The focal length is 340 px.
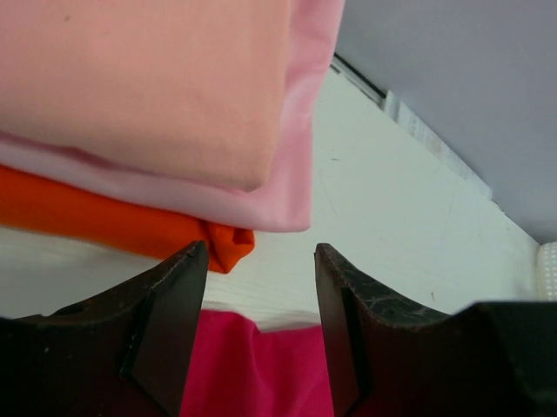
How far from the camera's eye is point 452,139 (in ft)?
1.508

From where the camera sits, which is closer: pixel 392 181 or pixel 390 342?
pixel 390 342

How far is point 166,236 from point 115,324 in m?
0.098

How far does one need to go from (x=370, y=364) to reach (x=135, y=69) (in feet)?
0.355

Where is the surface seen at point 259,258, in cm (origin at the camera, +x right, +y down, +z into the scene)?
(-0.8, 3.0, 22.2)

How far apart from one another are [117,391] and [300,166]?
157 millimetres

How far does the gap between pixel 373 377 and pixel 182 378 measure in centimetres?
7.1

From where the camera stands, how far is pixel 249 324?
0.193m

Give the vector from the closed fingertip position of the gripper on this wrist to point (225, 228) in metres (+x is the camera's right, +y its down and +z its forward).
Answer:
(-0.019, -0.008, 0.030)

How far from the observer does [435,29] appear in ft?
0.982

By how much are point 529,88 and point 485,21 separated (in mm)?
111

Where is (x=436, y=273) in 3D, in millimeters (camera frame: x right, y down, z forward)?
(182, 68, 376)

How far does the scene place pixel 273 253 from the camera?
0.229m

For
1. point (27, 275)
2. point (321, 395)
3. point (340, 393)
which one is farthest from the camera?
point (321, 395)

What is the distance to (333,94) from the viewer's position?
298 mm

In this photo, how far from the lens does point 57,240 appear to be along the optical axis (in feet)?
0.491

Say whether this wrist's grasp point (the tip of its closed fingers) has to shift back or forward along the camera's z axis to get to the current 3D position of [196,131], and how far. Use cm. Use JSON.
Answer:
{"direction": "back", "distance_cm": 2.2}

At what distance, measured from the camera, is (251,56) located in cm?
13.9

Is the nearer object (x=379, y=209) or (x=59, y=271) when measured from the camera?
(x=59, y=271)

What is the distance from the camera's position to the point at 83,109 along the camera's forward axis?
4.07 inches

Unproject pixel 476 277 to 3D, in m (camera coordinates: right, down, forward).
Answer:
(0.271, 0.087, 0.449)

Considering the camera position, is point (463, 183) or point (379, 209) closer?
point (379, 209)

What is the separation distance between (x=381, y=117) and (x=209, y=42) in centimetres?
25.6

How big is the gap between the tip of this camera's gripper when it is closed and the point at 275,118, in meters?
0.058

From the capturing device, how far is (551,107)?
36.9cm

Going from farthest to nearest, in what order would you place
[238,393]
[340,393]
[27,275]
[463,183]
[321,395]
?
[463,183], [321,395], [238,393], [27,275], [340,393]

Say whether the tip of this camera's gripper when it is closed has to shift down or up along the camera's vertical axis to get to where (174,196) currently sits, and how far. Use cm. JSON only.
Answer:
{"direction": "up", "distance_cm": 2.3}
